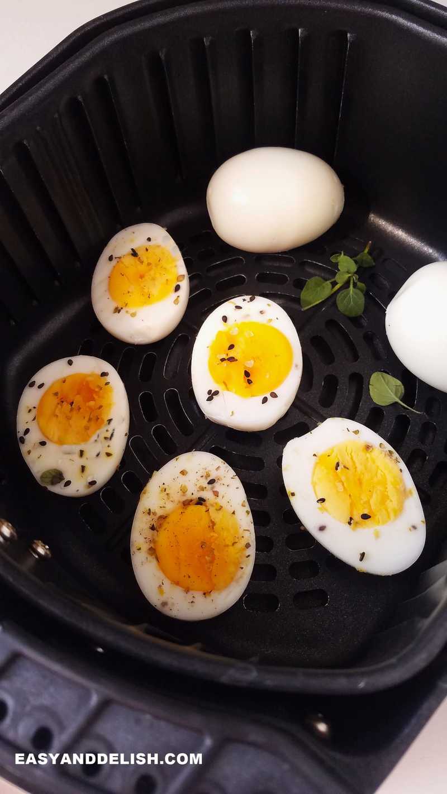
Q1. From the camera's point of view, is the fresh green herb sprig seen at (341,278) more than 0.45 metres away? Answer yes or no.
A1. no

Q2. Find the depth of the hard-boiled egg half seen at (194,537). Measure in m. Just the number.
A2. 0.28

Q3. does the camera sit more than 0.2 metres from the egg white seen at (163,505)
Answer yes or no.
A3. yes

Q4. Measure the small green leaf seen at (386,390) to the fresh green herb sprig seen at (341,278), straight line. Measure in m. Just the number.
A4. 0.05

